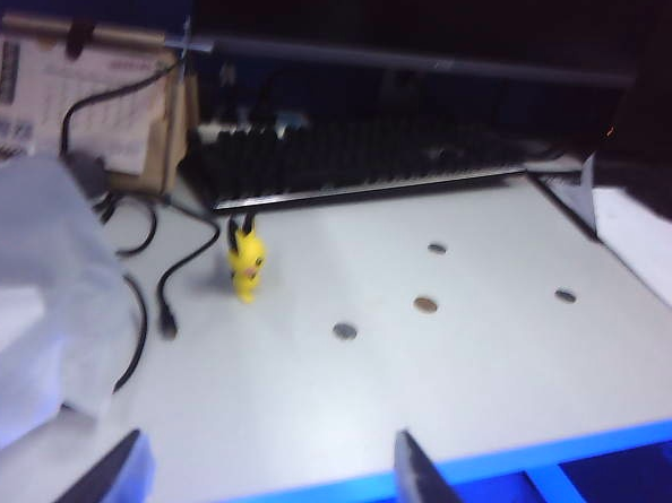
end effector proximity winner the coin at (425,305) vs the doll at (244,263) = doll
approach-axis distance from fingertips to the white plastic bag at (16,301) (millimetres) = 205
lateral correction for the white plastic bag at (16,301) (millimetres; use signs: + is right) = -189
